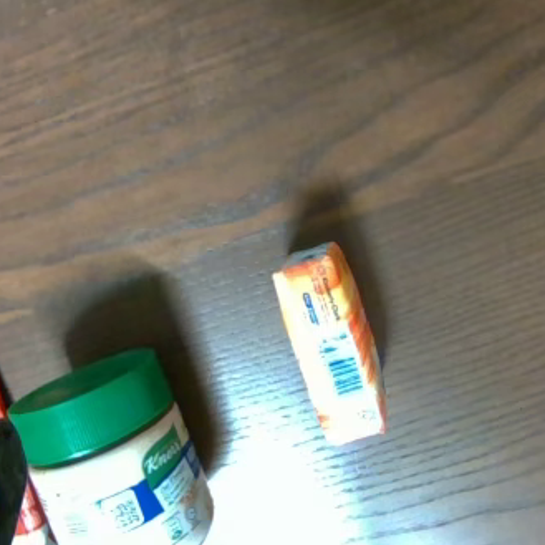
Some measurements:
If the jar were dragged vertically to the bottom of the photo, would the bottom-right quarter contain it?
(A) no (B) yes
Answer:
A
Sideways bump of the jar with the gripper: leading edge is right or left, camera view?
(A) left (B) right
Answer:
A
